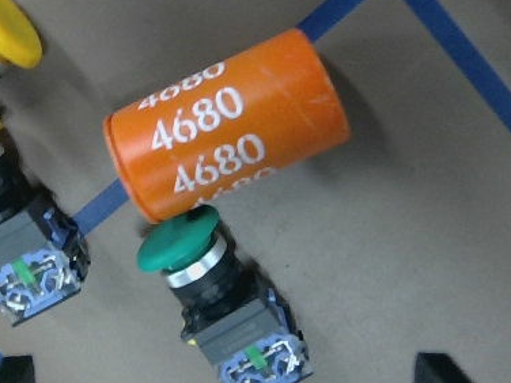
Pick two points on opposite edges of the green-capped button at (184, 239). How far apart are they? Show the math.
Physical size ~ 3.5 cm
Opposite edges: (138, 260), (216, 226)
Size in pixels = sqrt((216 - 138)**2 + (260 - 226)**2) = 85 px
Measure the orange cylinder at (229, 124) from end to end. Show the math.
Physical size ~ 7.9 cm
Opposite edges: (120, 174), (329, 80)
Size in pixels = sqrt((329 - 120)**2 + (174 - 80)**2) = 229 px
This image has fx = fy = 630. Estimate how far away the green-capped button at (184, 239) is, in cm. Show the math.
Depth = focal length * physical size / size in pixels = 630 * 3.5 / 85 = 25.9 cm
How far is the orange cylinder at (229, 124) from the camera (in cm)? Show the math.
Depth = focal length * physical size / size in pixels = 630 * 7.9 / 229 = 21.7 cm
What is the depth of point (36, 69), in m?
0.260
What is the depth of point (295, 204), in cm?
26.5
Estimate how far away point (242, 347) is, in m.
0.246
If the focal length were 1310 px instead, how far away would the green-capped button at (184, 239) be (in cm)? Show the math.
Depth = focal length * physical size / size in pixels = 1310 * 3.5 / 85 = 53.9 cm
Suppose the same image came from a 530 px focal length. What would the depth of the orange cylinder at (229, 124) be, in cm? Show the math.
Depth = focal length * physical size / size in pixels = 530 * 7.9 / 229 = 18.3 cm
